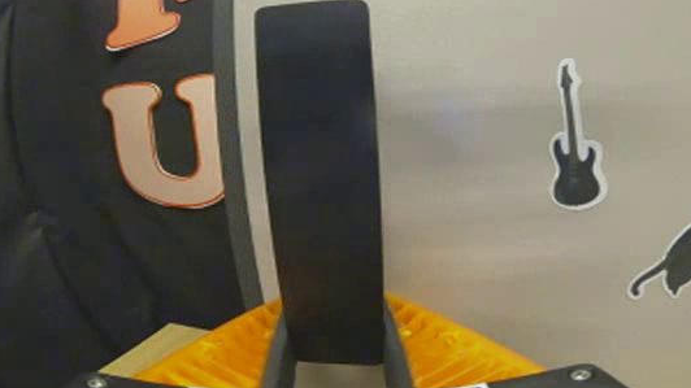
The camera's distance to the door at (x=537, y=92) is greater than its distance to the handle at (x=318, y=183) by 2.7 centimeters.
